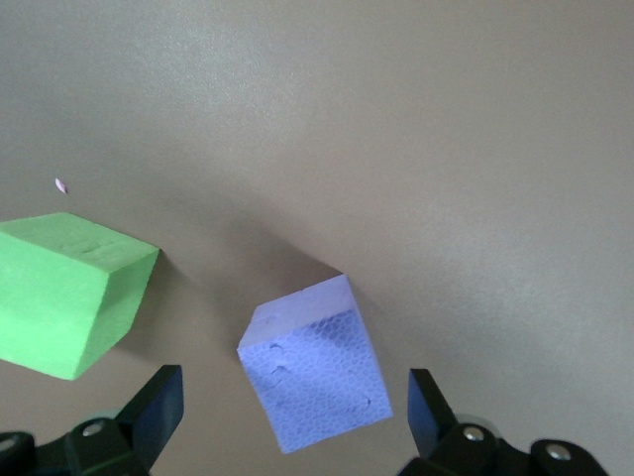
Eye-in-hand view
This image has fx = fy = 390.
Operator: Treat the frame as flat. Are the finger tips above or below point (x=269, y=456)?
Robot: above
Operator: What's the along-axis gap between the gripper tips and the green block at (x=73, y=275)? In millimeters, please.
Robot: 10 millimeters
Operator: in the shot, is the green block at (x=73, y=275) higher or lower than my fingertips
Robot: higher
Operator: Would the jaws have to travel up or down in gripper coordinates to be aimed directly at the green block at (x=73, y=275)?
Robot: up
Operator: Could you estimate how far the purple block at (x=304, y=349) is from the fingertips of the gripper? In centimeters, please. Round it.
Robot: 2 centimeters
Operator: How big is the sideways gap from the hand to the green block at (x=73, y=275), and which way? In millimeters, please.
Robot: 100 millimeters to the left
